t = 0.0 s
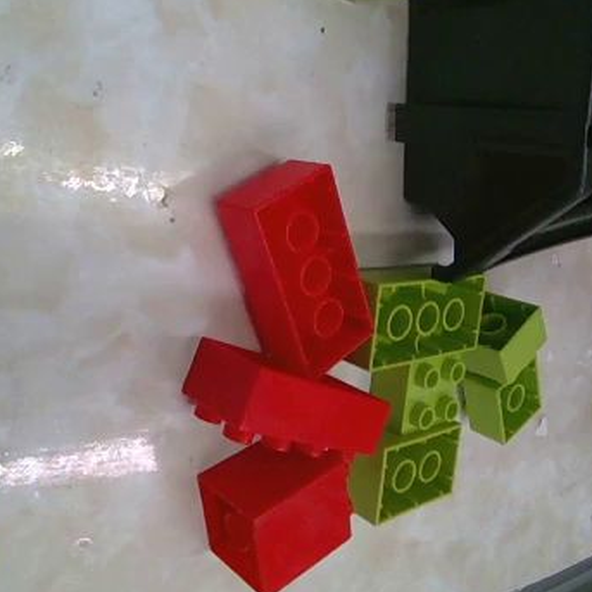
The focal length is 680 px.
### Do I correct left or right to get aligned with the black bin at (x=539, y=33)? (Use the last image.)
right

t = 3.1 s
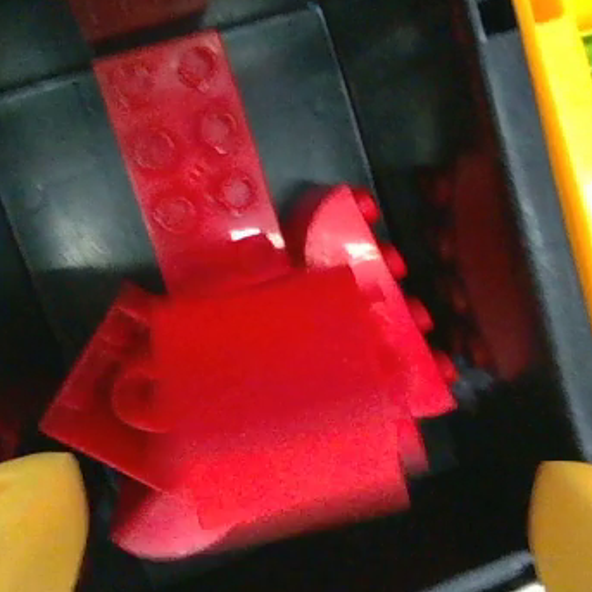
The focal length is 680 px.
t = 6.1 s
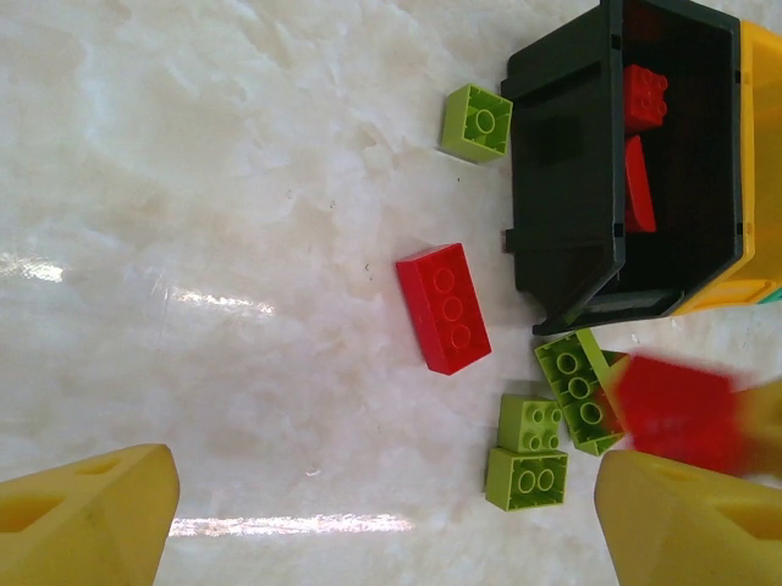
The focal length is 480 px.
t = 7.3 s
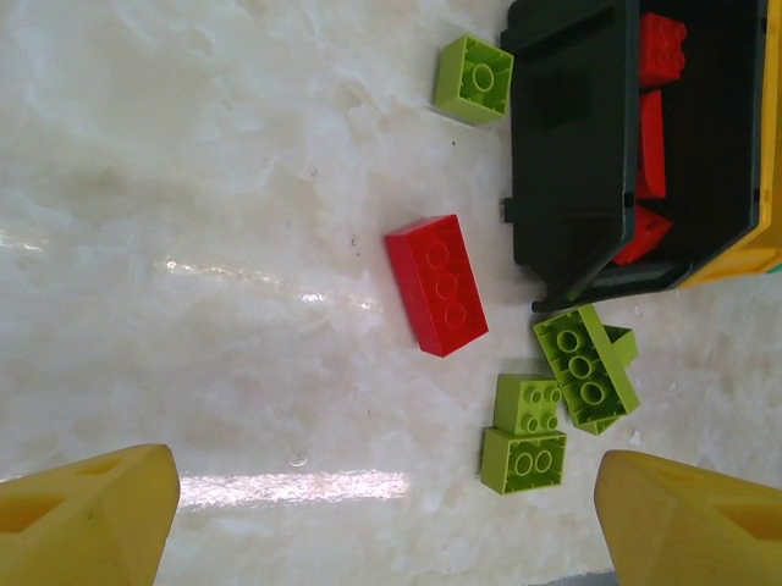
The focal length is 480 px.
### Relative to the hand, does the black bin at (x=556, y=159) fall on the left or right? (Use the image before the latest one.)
right

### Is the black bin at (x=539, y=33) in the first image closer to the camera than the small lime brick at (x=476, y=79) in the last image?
yes

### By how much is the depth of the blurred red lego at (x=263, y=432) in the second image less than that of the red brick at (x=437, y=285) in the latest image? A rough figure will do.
9 cm

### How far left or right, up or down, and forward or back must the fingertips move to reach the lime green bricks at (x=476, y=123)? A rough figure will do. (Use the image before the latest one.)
right by 5 cm / up by 4 cm / forward by 21 cm

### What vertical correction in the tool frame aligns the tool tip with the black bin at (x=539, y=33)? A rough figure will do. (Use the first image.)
up by 4 cm

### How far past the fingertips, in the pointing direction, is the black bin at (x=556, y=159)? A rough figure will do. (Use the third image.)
20 cm

